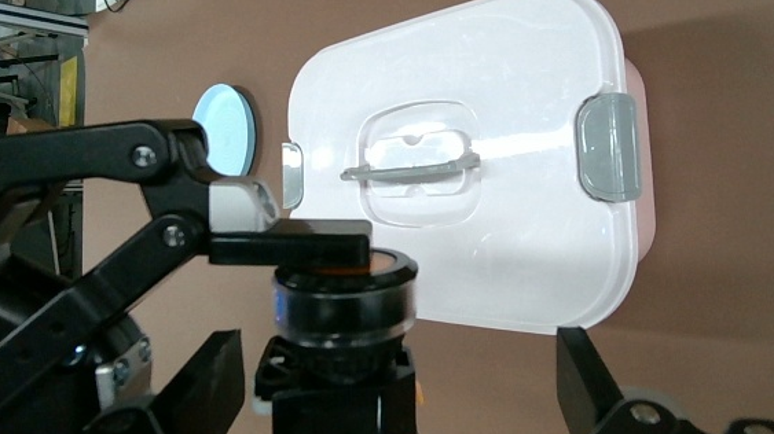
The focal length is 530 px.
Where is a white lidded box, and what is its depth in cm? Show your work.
Pixel: (473, 128)
Edges: (453, 7), (480, 328)
Span in pixels = √((480 − 453)² + (328 − 7)²) = 322 px
Actual span ≈ 23.5 cm
Depth = focal length × actual span ÷ span in pixels = 530 × 23.5 ÷ 322 = 38.7 cm
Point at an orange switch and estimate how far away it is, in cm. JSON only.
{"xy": [343, 342], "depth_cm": 11.1}
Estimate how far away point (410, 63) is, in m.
0.429
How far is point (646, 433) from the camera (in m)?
0.098
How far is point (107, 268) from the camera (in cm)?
12.1
